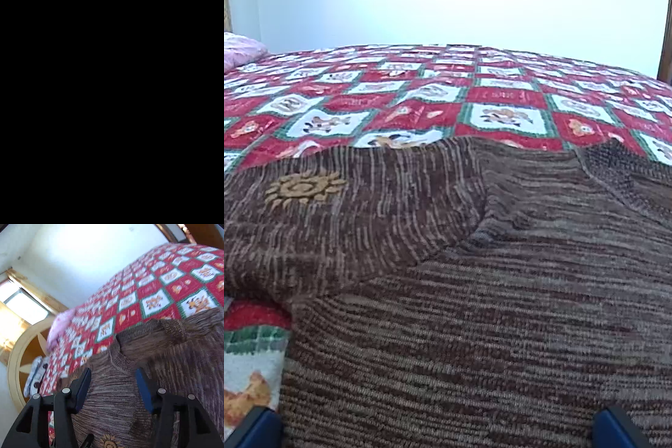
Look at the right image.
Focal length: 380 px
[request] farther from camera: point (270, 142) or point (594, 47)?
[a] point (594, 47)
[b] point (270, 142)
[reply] a
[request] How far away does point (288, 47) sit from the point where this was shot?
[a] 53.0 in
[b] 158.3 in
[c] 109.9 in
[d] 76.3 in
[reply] d
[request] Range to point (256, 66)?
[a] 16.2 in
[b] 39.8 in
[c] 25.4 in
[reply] b
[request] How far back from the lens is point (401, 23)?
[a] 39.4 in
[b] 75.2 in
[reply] b
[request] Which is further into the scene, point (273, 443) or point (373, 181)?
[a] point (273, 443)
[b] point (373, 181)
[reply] b
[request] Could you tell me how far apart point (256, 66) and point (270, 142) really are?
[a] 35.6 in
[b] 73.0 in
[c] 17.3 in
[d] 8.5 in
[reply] a
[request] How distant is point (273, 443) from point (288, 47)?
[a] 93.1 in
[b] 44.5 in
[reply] a
